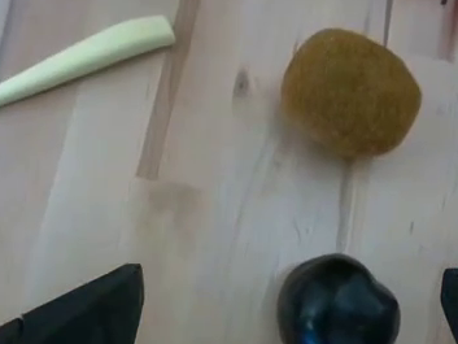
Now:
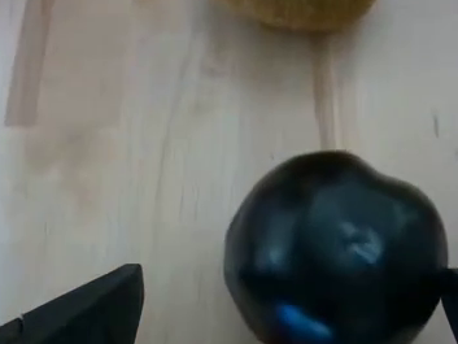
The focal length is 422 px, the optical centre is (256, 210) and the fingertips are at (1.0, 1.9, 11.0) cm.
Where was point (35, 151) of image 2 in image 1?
[156, 198]
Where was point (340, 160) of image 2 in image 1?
[355, 267]
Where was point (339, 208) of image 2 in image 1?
[350, 296]
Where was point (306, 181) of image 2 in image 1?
[335, 277]
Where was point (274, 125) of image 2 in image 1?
[311, 208]
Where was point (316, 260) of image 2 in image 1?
[332, 321]
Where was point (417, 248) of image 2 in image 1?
[381, 323]
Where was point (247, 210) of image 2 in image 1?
[301, 283]
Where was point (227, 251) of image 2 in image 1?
[282, 299]
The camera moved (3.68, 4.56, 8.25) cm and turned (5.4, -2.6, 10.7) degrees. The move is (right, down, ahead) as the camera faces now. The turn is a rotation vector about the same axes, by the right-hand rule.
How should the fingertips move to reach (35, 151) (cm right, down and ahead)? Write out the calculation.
Same point in image 1: (156, 198)
Lens distortion: small
With the camera's turn undone = (156, 198) rotated by (-5.4, 2.6, -10.7) degrees = (179, 254)
Shift in x = 179 - 35 = 144 px
Pixels from centre = 179 - 256 = -77 px
Depth = (focal length · move right - pixels from centre · move ahead) / shift = (422 · 3.68 - (-77) · 8.25) / 144 = (1552.96 - (-635.25)) / 144 = 2188.21 / 144 = 15.2 cm
Right of the camera = (x - centre x) · depth / focal length = (35 - 256) · 15.2 / 422 = -8.0 cm
Down from the camera = (y - centre y) · depth / focal length = (151 - 210) · 15.2 / 422 = -2.1 cm
Offset = (right, down, depth) - fingertips = (-8.0, -2.1, 15.2) - (1.0, 1.9, 11.0) = (-9.0, -4.0, 4.2) cm
Between the fingers? no
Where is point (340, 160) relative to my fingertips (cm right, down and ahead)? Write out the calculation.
Same point in image 1: (355, 267)
Lens distortion: small
With the camera's turn undone = (355, 267) rotated by (-5.4, 2.6, -10.7) degrees = (390, 287)
Shift in y = 287 - 160 = 127 px
Pixels from centre = 287 - 210 = 77 px
Depth = (focal length · move down - pixels from centre · move ahead) / shift = (422 · 4.56 - 77 · 8.25) / 127 = (1924.32 - 635.25) / 127 = 1289.07 / 127 = 10.2 cm
Right of the camera = (x - centre x) · depth / focal length = (340 - 256) · 10.2 / 422 = 2.0 cm
Down from the camera = (y - centre y) · depth / focal length = (160 - 210) · 10.2 / 422 = -1.2 cm
Offset = (right, down, depth) - fingertips = (2.0, -1.2, 10.2) - (1.0, 1.9, 11.0) = (1.0, -3.1, -0.8) cm
Between the fingers? no
